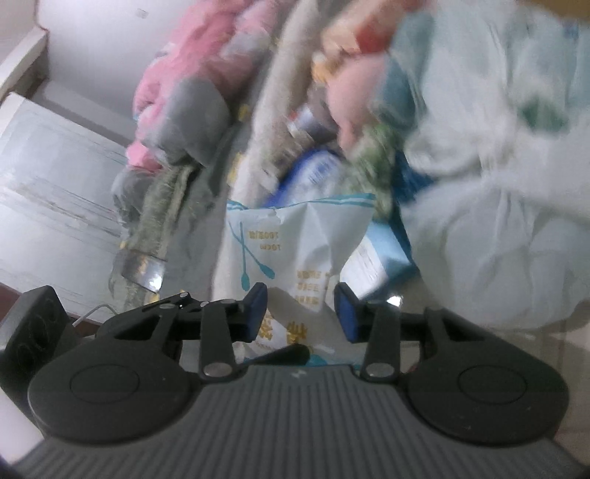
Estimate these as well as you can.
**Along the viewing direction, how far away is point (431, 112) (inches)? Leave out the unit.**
6.3

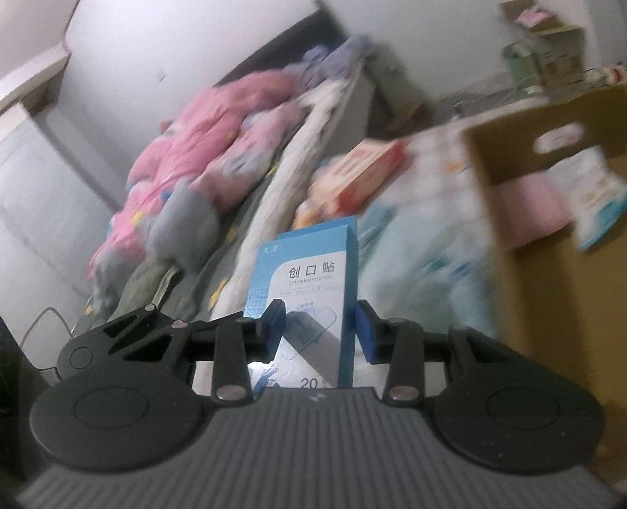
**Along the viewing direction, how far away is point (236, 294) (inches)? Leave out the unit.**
19.1

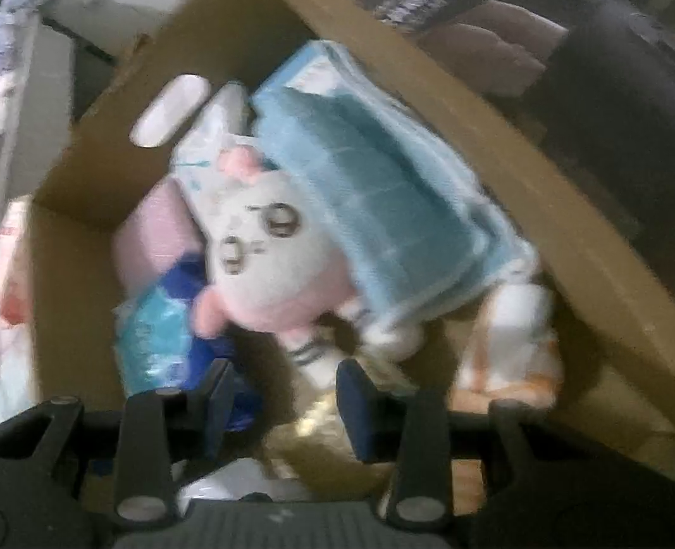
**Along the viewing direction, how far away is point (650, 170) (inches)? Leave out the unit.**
10.1

